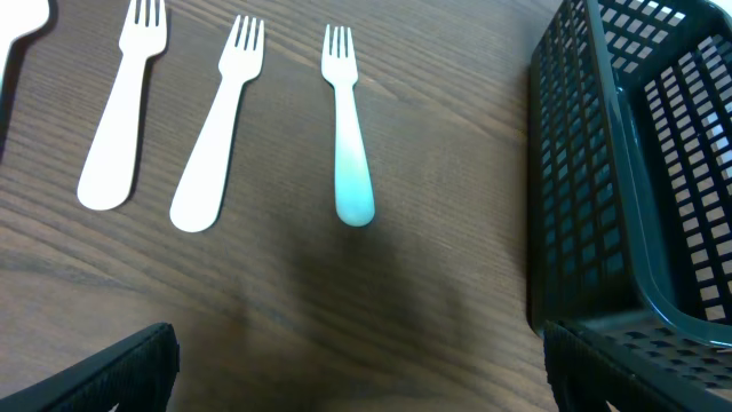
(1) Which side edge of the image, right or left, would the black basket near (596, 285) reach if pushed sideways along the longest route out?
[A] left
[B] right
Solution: A
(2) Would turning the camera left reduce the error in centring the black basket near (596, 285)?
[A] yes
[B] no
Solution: B
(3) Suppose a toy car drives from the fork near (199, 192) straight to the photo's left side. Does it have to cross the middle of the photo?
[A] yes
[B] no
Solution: B
